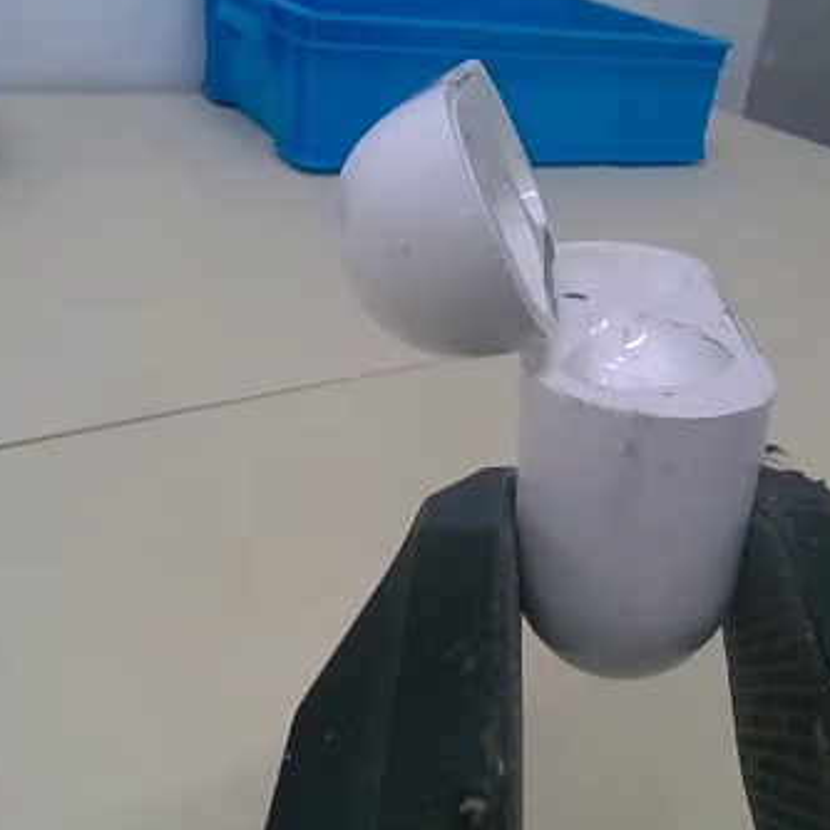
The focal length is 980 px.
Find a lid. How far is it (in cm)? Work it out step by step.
Location: (448, 254)
Opposite edges: (401, 105), (484, 353)
Span in the image = √((484 - 401)² + (353 - 105)²) = 262 px
Actual span ≈ 2.0 cm
Distance = focal length × actual span / span in the image = 980 × 2.0 / 262 = 7.5 cm
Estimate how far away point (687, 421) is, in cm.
7.3
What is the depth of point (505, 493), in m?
0.087
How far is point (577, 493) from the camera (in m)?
0.076
